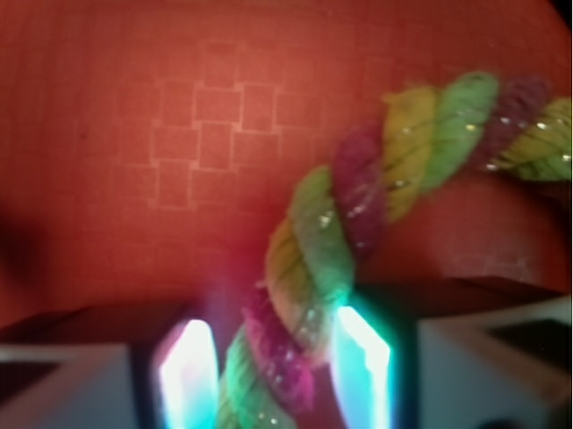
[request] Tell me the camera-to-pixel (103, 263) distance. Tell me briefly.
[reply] The depth of pixel (103, 263) is 7.7 centimeters.
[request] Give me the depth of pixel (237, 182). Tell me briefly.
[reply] The depth of pixel (237, 182) is 7.6 centimeters.
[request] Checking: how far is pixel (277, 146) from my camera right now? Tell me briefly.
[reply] From the lens, pixel (277, 146) is about 7.5 centimeters away.
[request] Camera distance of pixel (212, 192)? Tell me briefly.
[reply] Pixel (212, 192) sits 7.6 centimeters from the camera.
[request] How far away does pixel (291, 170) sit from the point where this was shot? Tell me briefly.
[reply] Pixel (291, 170) sits 7.5 centimeters from the camera.
